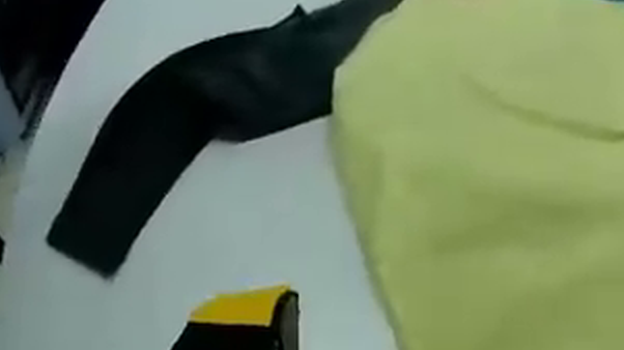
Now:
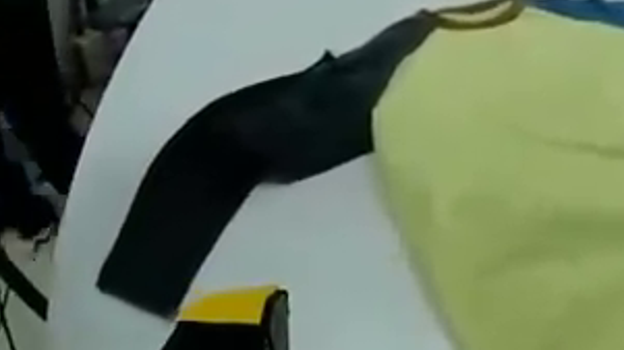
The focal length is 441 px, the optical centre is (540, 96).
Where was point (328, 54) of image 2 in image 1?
[300, 9]
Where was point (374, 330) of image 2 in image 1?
[310, 308]
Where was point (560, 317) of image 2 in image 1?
[515, 312]
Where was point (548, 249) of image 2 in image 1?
[509, 233]
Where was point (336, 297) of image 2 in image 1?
[276, 268]
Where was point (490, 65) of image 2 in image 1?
[468, 30]
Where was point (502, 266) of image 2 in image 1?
[456, 248]
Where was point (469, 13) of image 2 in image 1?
out of view
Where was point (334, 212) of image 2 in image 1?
[285, 175]
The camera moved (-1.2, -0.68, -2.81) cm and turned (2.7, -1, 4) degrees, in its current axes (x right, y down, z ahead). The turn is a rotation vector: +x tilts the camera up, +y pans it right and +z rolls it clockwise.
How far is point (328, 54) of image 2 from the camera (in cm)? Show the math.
In image 1: (300, 9)
Lens distortion: too large to triangulate
Depth ≈ 39.4 cm
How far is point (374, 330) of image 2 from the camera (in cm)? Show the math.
In image 1: (310, 308)
Lens distortion: too large to triangulate
Depth ≈ 20.3 cm
